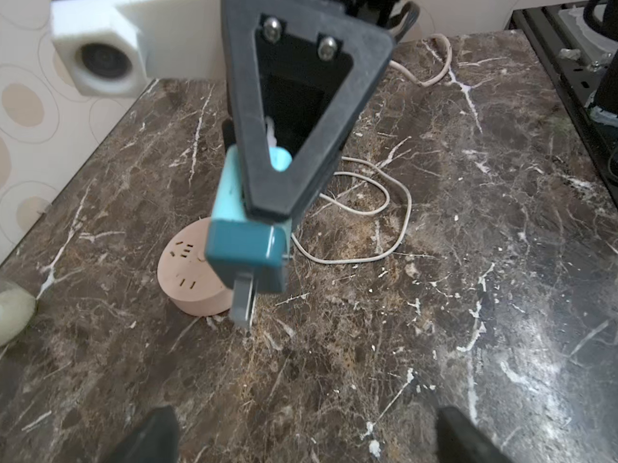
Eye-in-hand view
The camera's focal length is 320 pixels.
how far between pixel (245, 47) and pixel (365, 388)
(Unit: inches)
9.2 inches
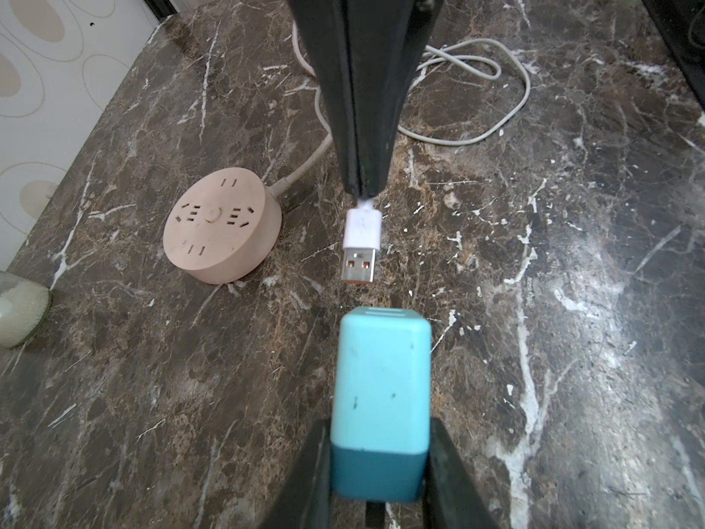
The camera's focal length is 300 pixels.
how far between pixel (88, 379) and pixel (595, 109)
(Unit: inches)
19.0 inches
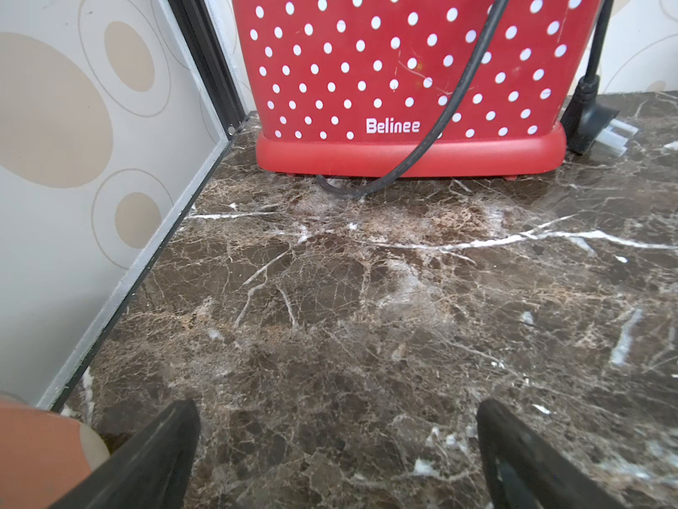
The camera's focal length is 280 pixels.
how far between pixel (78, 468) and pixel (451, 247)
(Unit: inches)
9.7 inches
